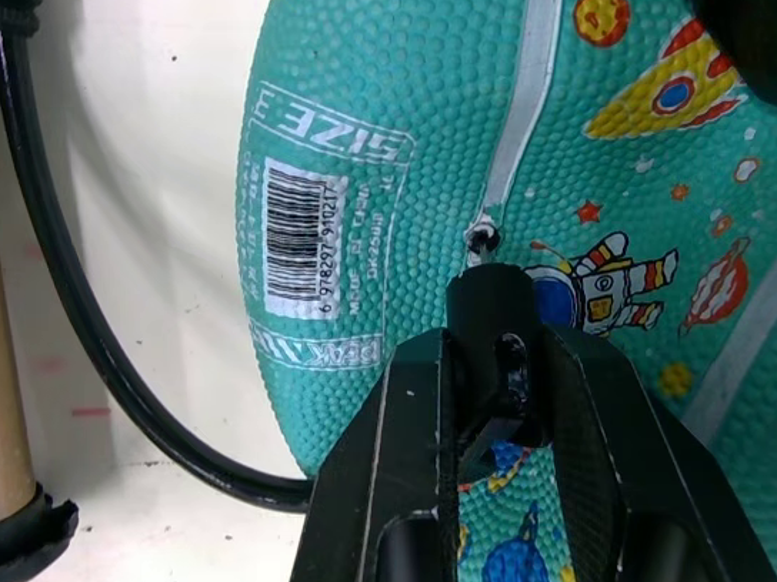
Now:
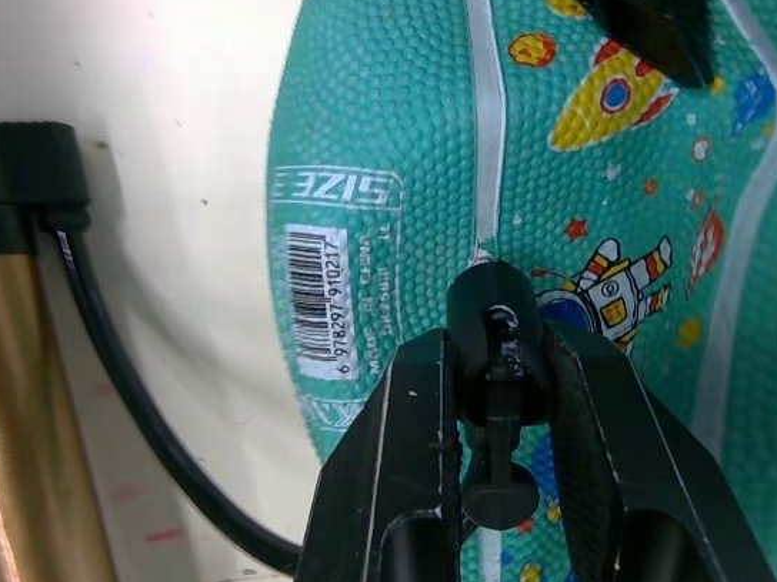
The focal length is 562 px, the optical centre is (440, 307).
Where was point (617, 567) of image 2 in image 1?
on the gripper
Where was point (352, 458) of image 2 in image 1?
on the gripper
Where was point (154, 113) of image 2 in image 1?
out of view
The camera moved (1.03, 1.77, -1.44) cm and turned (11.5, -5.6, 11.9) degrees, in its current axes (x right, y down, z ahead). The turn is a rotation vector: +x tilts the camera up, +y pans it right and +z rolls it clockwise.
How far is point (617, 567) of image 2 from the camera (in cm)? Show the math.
Match in image 1: it moves with the camera, so can't triangulate
Estimated depth ≈ 6.3 cm
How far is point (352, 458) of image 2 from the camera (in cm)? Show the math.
Match in image 1: it moves with the camera, so can't triangulate
Estimated depth ≈ 6.8 cm
